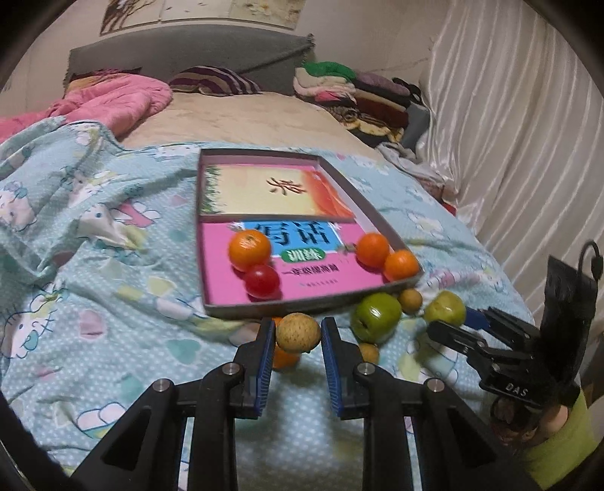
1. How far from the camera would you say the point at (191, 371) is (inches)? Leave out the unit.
5.0
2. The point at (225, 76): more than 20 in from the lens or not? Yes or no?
yes
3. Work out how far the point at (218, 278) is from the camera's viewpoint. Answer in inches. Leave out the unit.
7.8
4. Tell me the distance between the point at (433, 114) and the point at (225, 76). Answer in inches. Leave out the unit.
61.5
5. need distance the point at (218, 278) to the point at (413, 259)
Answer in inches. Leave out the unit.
7.8
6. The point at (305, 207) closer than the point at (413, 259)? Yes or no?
no
